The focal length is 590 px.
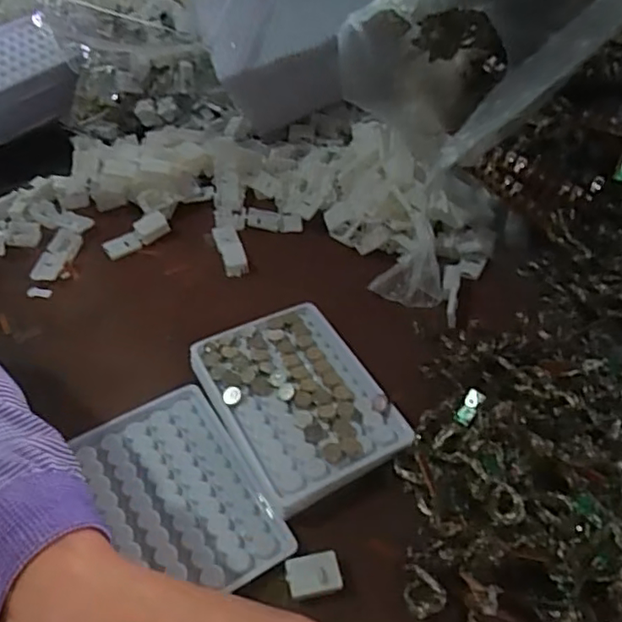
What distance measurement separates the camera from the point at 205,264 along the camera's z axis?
19.20 inches

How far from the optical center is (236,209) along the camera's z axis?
53.5 cm

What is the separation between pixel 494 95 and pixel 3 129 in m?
0.451

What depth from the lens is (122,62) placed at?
57.2 cm

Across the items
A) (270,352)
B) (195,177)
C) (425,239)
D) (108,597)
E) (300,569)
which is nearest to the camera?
(108,597)

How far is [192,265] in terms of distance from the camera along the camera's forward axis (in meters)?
0.488

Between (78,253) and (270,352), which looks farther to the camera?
(78,253)

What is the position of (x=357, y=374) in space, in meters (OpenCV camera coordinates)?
(0.031, 0.042, 0.388)

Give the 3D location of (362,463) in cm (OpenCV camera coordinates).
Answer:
(3.0, 8.8, 34.3)

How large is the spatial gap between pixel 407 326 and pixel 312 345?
0.258 feet

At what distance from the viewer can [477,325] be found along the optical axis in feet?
1.431

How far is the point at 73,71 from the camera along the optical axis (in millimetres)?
577

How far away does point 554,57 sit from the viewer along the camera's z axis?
1.322ft

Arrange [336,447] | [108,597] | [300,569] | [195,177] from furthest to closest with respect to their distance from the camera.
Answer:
[195,177] → [336,447] → [300,569] → [108,597]

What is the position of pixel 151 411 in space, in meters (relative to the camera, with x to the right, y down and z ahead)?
(-0.103, 0.065, 0.382)

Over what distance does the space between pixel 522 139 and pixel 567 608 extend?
36.0cm

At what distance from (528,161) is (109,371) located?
372mm

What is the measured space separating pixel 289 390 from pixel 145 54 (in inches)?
15.31

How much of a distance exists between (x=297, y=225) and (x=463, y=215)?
0.143m

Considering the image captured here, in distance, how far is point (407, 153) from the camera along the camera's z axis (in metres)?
0.518

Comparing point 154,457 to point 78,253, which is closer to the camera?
point 154,457

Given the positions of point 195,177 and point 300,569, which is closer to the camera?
point 300,569

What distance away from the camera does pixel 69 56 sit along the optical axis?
1.932 ft
